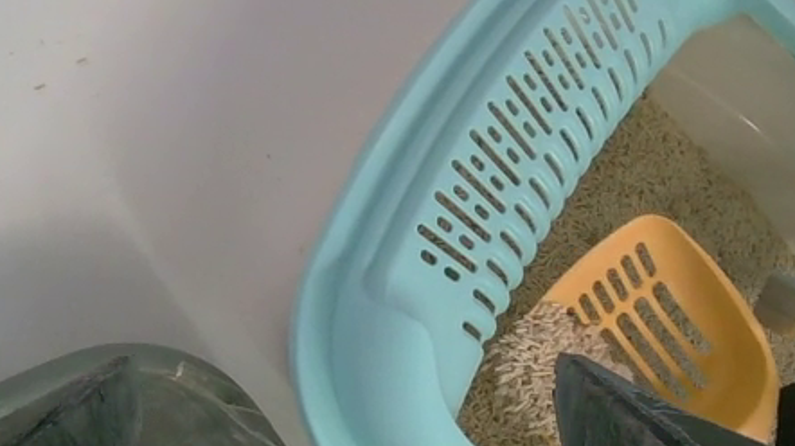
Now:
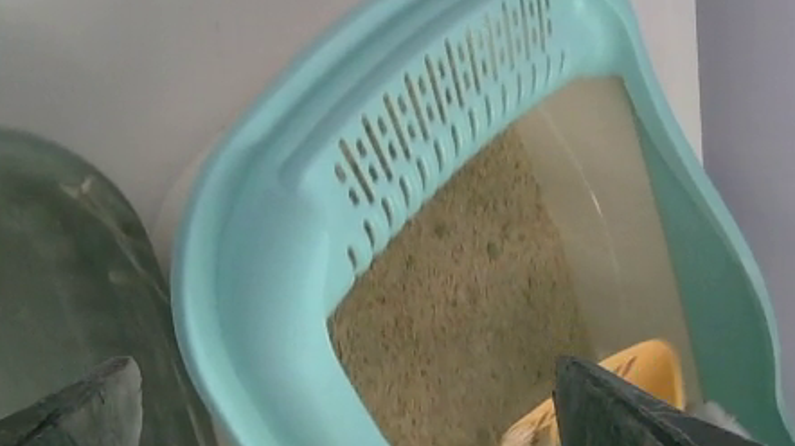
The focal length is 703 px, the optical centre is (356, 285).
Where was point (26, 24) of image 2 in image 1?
[112, 224]
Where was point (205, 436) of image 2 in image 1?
out of view
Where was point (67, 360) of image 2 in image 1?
out of view
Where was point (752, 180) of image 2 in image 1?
out of view
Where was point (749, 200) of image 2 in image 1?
out of view
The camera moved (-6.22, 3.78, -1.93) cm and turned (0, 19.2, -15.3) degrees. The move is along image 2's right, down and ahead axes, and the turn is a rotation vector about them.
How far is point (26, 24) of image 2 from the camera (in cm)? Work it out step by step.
Same point in image 1: (112, 224)
Lens distortion: small
Corrected for the turn = (112, 224) rotated by (0, -19.2, 15.3) degrees = (-164, 102)
Parallax in x = -164 - 26 = -190 px
Pixels from centre = -164 - 356 = -520 px
Depth = (focal length * move right - pixels from centre * move ahead) / parallax = (703 * (-6.22) - (-520) * (-1.93)) / (-190) = (-4372.66 - 1003.6) / (-190) = -5376.26 / (-190) = 28.3 cm
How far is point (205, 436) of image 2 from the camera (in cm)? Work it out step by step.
Same point in image 1: out of view, so can't triangulate
Depth: about 28.8 cm
